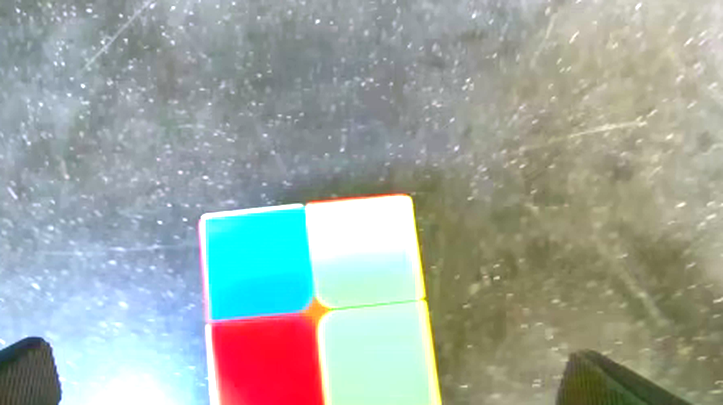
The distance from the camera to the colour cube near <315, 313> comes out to 4.7 inches.
